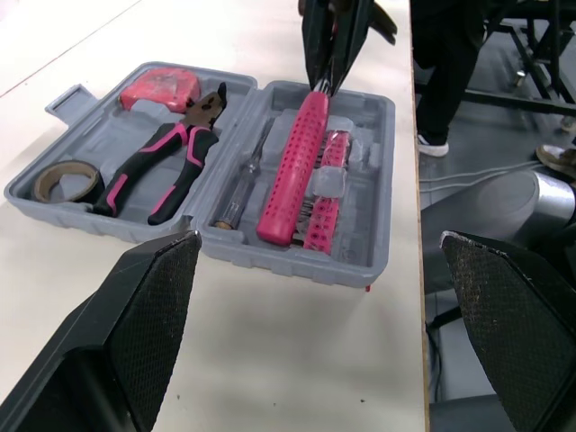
> From the camera's point of view, is the pink-and-black pliers located at (195, 162) more than 40 centimeters away? True or false?
false
> Quick one: depth of the tape roll located at (65, 178) (centimetres)? Tell me briefly.
About 24.8 centimeters from the camera.
> distance from camera to the spot at pixel (493, 207) (centimetres)? Tell me briefly.
About 36.6 centimeters.
> Quick one: depth of the pink tape measure located at (161, 85) (centimetres)? Answer in a sentence.
The pink tape measure located at (161, 85) sits about 31.9 centimeters away.
> From the camera's point of view, is the spot at pixel (265, 114) or the grey tool case located at (296, 268) farther away? Answer in a sentence.
The spot at pixel (265, 114) is farther.
> So how far away from us is the spot at pixel (231, 236) in this picture (centimetres)? Tell me briefly.
21.2 centimeters or so.
> Distance of the spot at pixel (545, 308) from the lens (centimetres)? Tell me briefly.
About 6.3 centimeters.
